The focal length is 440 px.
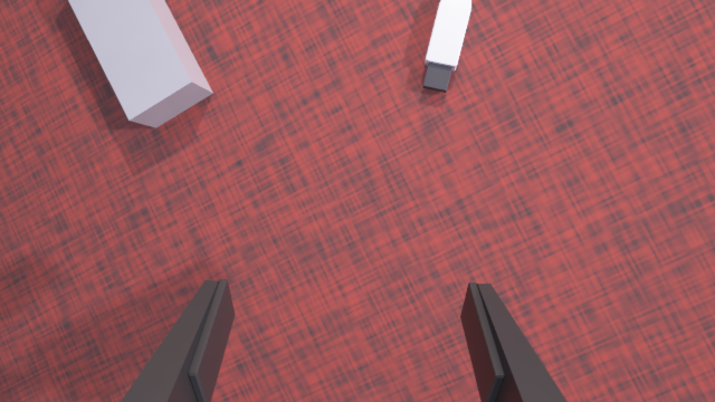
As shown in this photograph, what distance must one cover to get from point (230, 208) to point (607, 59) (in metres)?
0.204

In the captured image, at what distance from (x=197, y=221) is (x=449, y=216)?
136 millimetres

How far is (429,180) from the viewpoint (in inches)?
8.73

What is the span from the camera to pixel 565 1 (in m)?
0.213

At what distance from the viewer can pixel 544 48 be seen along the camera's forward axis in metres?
0.214

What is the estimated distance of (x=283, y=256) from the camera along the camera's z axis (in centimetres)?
23.2

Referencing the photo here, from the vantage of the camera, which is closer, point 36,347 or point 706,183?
point 706,183

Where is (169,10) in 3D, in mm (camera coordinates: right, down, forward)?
(-103, -105, 239)

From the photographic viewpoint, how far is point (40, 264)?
25.2 centimetres

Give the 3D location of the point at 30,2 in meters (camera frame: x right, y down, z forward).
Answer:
(-0.189, -0.115, 0.253)

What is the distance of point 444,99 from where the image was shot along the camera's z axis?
22.1 cm

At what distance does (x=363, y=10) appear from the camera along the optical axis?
226 mm

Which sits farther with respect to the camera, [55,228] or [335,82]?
[55,228]

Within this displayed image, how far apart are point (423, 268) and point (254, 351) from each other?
102mm

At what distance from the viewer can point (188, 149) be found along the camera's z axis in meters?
0.239

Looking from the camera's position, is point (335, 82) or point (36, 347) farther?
point (36, 347)

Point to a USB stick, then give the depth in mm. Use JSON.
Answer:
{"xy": [446, 42], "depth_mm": 211}

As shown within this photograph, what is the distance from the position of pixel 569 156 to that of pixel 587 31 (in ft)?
0.200

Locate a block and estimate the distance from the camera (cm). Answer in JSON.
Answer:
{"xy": [143, 57], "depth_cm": 21.8}
